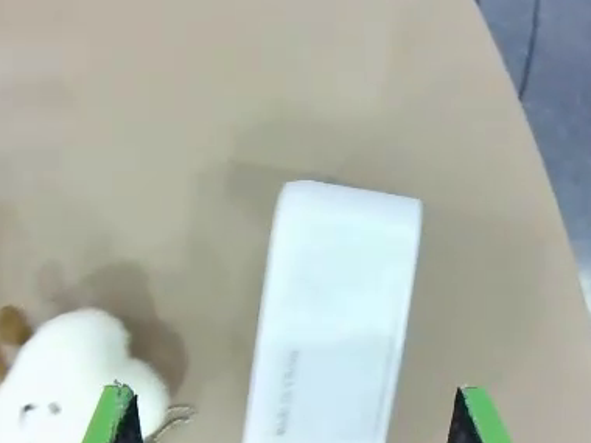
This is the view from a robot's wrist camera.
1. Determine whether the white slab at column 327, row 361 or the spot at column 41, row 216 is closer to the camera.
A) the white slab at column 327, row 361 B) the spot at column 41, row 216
A
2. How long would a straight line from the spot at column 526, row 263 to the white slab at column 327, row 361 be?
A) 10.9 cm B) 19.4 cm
A
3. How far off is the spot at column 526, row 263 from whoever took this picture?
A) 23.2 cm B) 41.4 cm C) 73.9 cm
A
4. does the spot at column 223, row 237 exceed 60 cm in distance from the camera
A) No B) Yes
A
